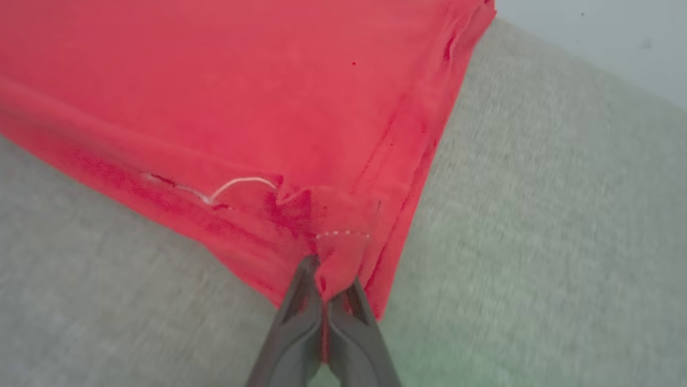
I'd like the distance from the camera to the spot at pixel (454, 103). Answer in inches.
It's about 7.3 inches away.
Let me know the depth of the spot at pixel (454, 288). Answer in inches.
Approximately 5.3 inches.
Depth estimate for the spot at pixel (379, 126), please. Answer in inches.
It's roughly 6.3 inches from the lens.
Which is at less depth: the spot at pixel (500, 49) or the spot at pixel (574, 273)?
The closer one is the spot at pixel (574, 273).
Work out how far the spot at pixel (328, 107) is from the camera's viewpoint. Answer in inches.
6.4 inches.
Are the camera and the spot at pixel (600, 94) separated by more than 5 inches? Write 1 for yes and 0 for no.
1
